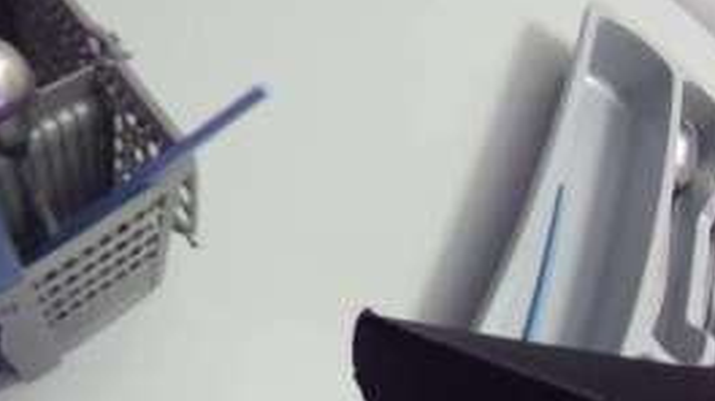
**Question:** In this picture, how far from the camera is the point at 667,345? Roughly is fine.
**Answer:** Estimated at 0.35 m.

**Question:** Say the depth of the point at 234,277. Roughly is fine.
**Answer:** The point at 234,277 sits about 0.30 m away.

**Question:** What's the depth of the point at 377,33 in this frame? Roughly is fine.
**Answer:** Approximately 0.41 m.

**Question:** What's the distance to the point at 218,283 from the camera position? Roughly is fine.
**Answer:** The point at 218,283 sits about 0.30 m away.

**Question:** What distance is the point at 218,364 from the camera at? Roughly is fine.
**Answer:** Looks like 0.28 m.

